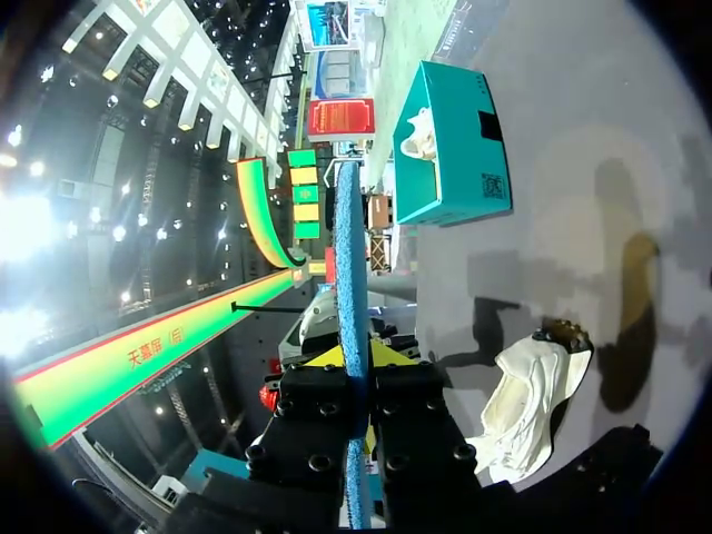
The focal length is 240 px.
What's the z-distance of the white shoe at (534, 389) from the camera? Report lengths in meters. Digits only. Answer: 0.168
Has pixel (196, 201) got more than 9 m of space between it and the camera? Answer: no
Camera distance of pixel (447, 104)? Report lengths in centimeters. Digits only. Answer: 32.7
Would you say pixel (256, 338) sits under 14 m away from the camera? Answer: yes
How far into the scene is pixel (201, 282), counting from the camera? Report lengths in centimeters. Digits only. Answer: 582.2
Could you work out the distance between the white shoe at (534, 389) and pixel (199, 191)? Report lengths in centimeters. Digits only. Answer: 750.3
